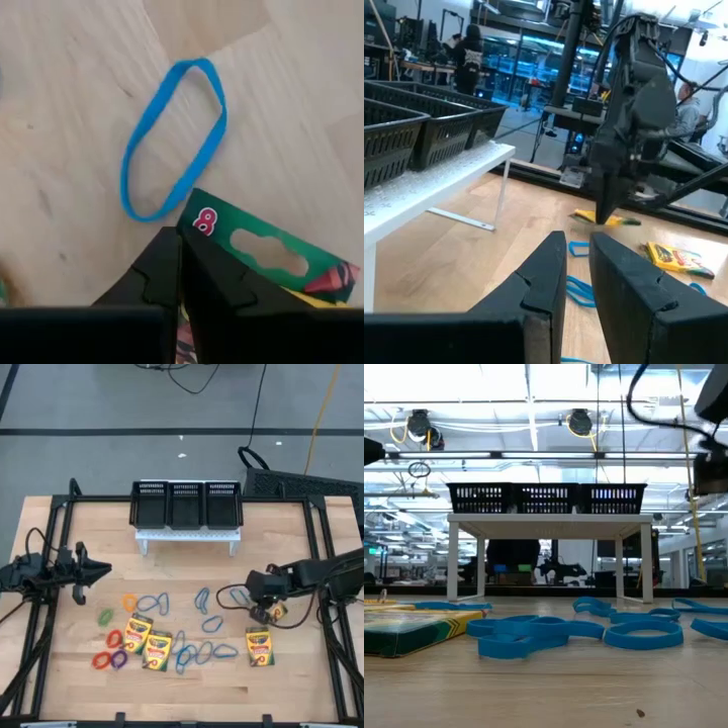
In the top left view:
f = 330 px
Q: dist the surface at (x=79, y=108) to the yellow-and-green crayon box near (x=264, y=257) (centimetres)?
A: around 11.0 centimetres
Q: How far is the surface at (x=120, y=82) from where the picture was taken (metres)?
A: around 0.152 metres
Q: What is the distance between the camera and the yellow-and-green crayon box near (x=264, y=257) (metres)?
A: around 0.150 metres
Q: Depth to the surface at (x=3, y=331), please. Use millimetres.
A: around 33 millimetres
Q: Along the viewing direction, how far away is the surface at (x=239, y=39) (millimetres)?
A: around 153 millimetres
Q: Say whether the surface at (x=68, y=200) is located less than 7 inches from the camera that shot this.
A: yes
